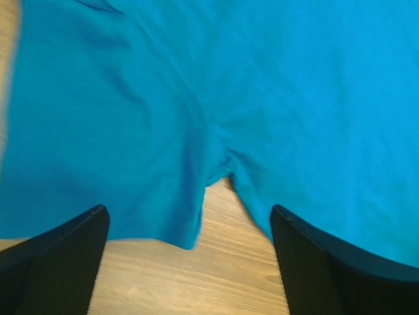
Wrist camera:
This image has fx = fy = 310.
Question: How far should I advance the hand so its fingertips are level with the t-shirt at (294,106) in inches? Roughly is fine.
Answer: 7 inches.

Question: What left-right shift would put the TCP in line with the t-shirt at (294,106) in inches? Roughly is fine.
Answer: 4 inches right.

